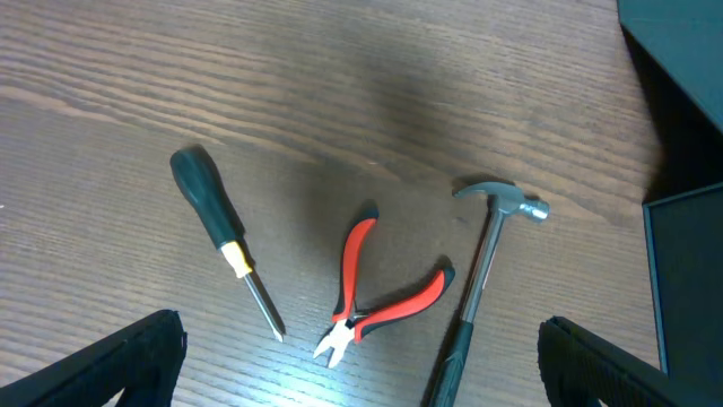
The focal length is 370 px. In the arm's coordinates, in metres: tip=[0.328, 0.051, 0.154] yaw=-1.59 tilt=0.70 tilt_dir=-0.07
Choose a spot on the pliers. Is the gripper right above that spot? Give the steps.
Pliers: at (353, 327)
Going straight down, the gripper lands at: (349, 309)
Gap right in the picture ≈ 0.003 m
Gap up in the picture ≈ -0.012 m
Picture right, in the arm's axes = (cos(yaw), sin(yaw)) = (cos(-1.59), sin(-1.59)) = (-0.019, -1.000)
Picture up, in the arm's axes = (-sin(yaw), cos(yaw)) = (1.000, -0.019)
Move = gap right × picture right + gap up × picture up = 0.003 × (-0.019, -1.000) + (-0.012) × (1.000, -0.019) = (-0.012, -0.003) m
New position = tip + move = (0.328, 0.051) + (-0.012, -0.003) = (0.316, 0.048) m
Length of the move = √((-0.012)² + (-0.003)²) = 0.012 m
Lined up (within 0.02 m)? 0.012 < 0.02, so yes
